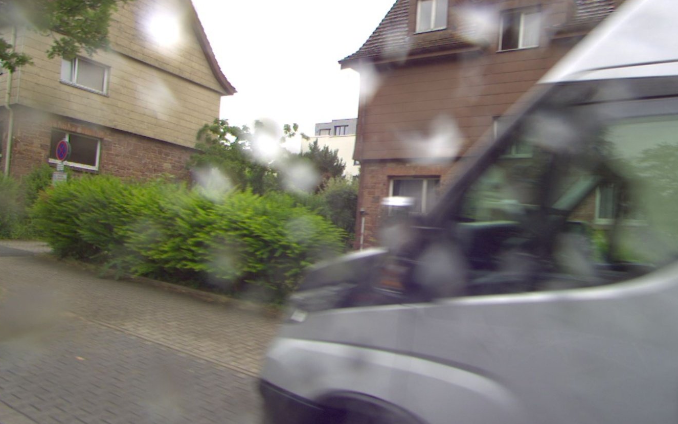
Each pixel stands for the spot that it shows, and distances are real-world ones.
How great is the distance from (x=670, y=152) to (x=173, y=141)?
73.9ft

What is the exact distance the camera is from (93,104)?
19678 mm

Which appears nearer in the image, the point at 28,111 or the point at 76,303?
the point at 76,303

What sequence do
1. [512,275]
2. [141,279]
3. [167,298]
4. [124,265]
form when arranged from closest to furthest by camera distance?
1. [512,275]
2. [167,298]
3. [141,279]
4. [124,265]

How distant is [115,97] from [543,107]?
21099mm

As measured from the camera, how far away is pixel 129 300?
25.1 ft

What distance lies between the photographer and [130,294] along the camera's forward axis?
26.5ft

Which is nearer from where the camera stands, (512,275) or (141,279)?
(512,275)

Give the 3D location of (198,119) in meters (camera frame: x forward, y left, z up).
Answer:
(23.45, 6.16, 3.89)

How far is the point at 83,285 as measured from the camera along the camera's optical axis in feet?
28.1

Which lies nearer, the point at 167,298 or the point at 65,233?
the point at 167,298

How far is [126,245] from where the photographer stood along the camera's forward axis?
9.37m

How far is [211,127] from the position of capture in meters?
22.0

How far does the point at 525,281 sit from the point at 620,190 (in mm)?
417

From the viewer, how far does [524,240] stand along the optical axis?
5.86ft

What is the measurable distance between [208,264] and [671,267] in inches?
301

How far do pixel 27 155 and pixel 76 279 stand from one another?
11.0m

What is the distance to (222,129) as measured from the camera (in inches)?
867

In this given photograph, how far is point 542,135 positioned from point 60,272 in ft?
32.7

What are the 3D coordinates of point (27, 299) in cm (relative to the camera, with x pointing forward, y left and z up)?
(714, 414, -115)

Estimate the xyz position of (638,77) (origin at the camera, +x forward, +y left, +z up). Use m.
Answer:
(1.54, -0.95, 0.41)

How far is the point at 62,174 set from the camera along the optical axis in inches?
645

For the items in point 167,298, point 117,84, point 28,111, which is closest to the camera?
point 167,298
